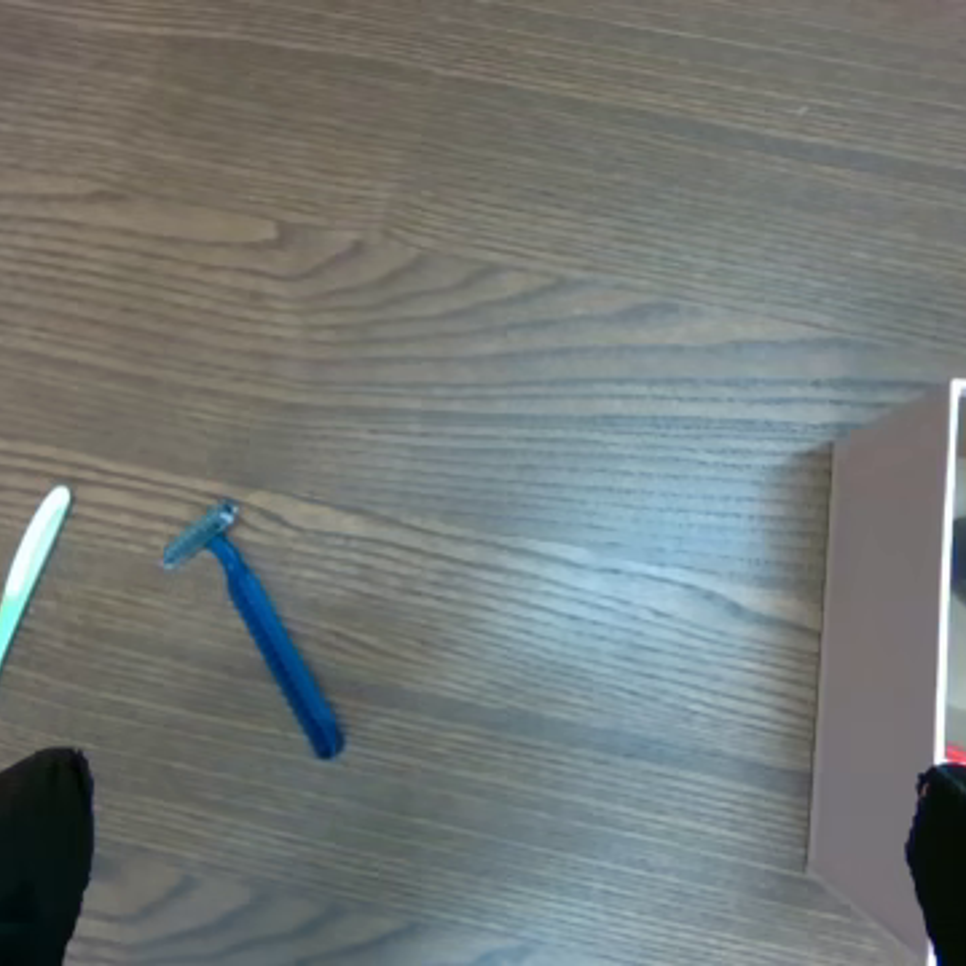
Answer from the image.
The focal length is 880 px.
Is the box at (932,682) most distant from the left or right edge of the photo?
left
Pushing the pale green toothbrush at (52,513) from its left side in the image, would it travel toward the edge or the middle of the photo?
the middle
